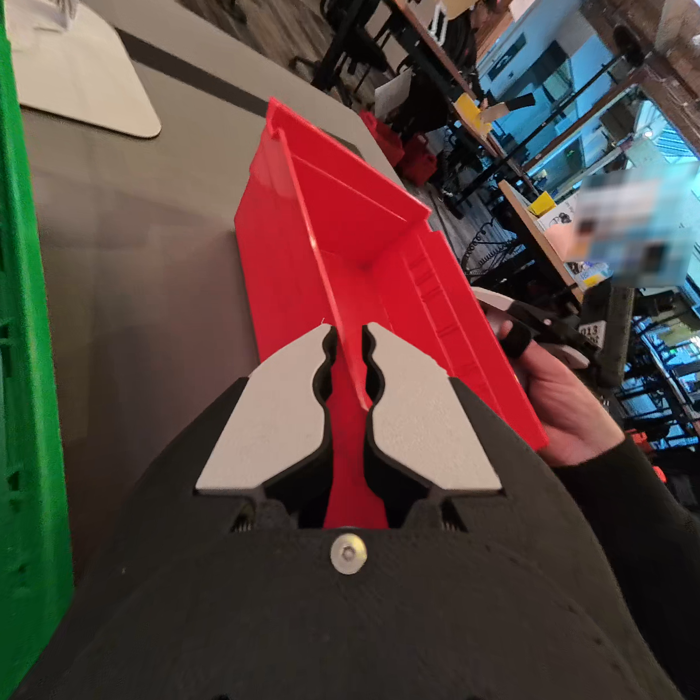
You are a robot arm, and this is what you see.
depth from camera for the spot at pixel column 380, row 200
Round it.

31 centimetres.

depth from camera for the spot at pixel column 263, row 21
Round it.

263 centimetres.

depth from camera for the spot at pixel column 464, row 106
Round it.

266 centimetres.

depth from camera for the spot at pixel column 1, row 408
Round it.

12 centimetres.

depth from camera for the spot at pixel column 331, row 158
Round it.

25 centimetres.

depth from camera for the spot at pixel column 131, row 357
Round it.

18 centimetres.

